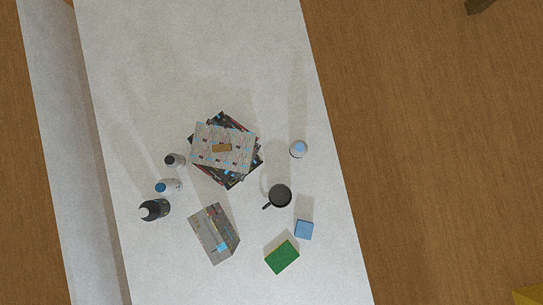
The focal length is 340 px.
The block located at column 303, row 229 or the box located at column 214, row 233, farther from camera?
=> The block is the more distant one.
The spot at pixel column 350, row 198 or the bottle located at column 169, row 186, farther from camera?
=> The spot at pixel column 350, row 198 is the more distant one.
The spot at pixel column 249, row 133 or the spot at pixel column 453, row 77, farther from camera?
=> The spot at pixel column 453, row 77 is the more distant one.
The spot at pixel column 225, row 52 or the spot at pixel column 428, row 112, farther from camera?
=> The spot at pixel column 428, row 112 is the more distant one.
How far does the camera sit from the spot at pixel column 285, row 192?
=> Depth: 1186 millimeters.
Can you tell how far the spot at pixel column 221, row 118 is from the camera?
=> The depth is 1197 millimeters.
